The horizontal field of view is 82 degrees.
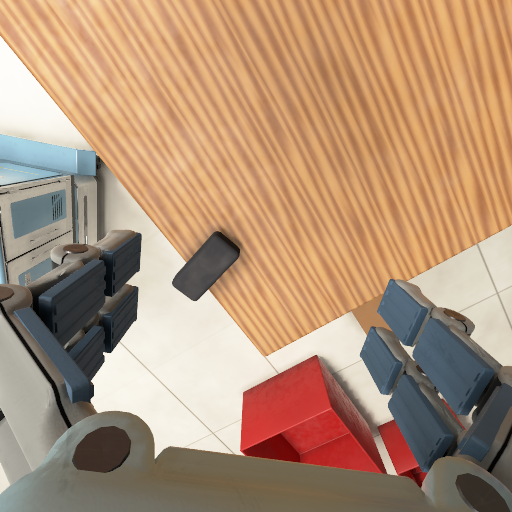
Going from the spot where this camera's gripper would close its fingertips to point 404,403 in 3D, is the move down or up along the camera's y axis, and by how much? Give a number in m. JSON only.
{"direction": "down", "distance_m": 0.037}

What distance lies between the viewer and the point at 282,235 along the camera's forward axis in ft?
1.732

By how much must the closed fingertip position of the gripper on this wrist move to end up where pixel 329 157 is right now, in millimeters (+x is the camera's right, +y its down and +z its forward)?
(119, -183, 332)

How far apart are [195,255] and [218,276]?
0.178 feet

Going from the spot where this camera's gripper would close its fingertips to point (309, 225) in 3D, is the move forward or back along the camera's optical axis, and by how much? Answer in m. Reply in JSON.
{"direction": "forward", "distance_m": 0.374}

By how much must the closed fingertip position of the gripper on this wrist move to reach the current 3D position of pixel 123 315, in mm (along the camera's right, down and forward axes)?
(-62, 5, -16)

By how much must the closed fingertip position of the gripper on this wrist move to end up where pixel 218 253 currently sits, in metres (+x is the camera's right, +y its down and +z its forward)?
(-0.066, -0.026, 0.350)

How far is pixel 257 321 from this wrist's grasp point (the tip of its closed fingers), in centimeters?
46.2

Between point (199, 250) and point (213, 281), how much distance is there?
0.061 metres

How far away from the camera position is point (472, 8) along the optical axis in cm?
40.7

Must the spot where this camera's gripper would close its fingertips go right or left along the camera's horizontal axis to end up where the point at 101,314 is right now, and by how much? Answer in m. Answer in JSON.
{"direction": "left", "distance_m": 0.065}

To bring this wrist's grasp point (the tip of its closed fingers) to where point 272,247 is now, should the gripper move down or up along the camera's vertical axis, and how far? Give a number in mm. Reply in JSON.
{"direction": "up", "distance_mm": 37}

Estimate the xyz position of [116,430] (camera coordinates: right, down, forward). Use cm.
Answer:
(-2.2, 2.8, 4.7)

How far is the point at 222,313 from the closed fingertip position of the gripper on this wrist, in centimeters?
141.2

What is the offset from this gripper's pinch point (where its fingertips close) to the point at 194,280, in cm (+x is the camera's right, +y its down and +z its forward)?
(-11.1, 2.2, 36.9)

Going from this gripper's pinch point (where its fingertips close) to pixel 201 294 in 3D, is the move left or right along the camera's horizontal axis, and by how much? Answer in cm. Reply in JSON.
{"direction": "left", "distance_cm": 10.1}

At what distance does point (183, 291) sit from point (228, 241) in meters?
0.123

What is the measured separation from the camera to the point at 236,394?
1.725m

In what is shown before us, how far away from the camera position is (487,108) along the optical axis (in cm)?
45.3

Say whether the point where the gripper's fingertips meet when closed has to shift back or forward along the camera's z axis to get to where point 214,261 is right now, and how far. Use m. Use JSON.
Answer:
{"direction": "forward", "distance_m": 0.356}
